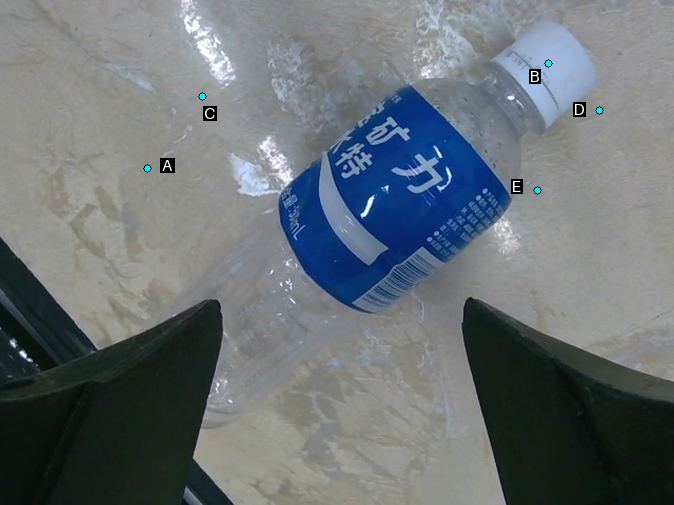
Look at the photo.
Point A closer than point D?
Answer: No.
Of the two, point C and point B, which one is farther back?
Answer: Point C.
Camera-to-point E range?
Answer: 0.19 metres.
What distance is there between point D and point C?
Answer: 0.18 metres.
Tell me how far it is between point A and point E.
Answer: 0.19 metres.
